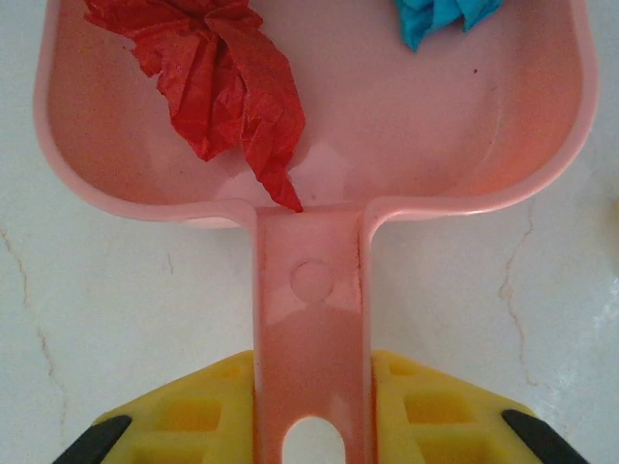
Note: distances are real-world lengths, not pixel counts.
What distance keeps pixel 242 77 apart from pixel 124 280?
85 millimetres

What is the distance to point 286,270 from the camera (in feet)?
0.273

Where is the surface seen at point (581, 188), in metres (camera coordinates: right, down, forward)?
(0.082, -0.013, 0.113)

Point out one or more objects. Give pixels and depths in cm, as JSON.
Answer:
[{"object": "red scrap", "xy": [222, 77], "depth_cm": 11.0}, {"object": "cyan scrap", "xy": [440, 14], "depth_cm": 11.4}, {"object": "flat pink dustpan", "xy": [320, 144], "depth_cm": 12.6}]

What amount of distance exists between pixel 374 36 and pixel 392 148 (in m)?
0.037

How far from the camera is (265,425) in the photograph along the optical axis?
7.7cm

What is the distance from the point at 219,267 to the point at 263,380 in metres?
0.060

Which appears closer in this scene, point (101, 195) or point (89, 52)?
point (101, 195)

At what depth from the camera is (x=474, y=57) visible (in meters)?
0.118

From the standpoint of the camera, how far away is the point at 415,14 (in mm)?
118

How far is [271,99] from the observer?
10.3cm

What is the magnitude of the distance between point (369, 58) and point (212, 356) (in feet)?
0.373

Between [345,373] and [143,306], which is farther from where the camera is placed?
[143,306]

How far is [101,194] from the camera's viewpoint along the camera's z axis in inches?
3.44

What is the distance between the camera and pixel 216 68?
11.0 cm

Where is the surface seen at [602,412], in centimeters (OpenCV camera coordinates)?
(8.7, 5.4, 11.3)

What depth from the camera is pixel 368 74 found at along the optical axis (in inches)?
4.86

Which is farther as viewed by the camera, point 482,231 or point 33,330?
point 33,330
